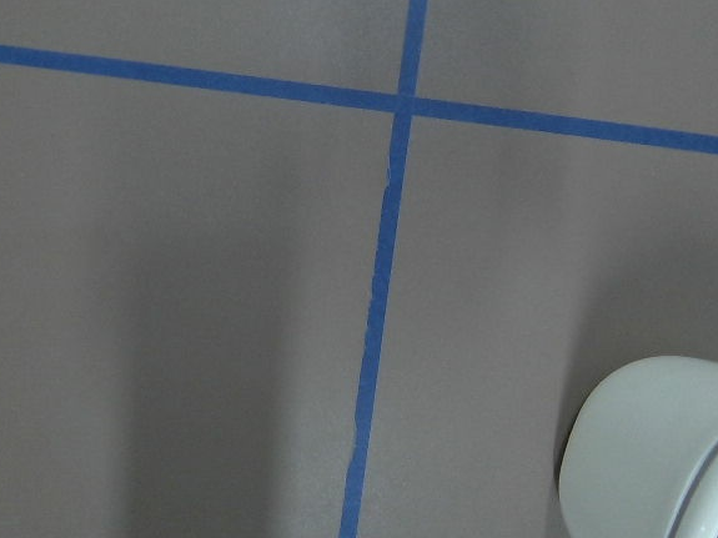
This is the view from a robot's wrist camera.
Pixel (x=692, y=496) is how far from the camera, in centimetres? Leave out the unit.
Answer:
21
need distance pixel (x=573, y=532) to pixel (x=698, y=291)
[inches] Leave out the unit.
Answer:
6
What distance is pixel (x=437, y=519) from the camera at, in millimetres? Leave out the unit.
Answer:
331
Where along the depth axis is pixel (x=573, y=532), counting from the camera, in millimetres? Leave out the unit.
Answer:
296
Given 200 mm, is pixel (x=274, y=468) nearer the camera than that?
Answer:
No
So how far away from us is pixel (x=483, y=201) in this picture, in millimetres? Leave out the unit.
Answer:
326
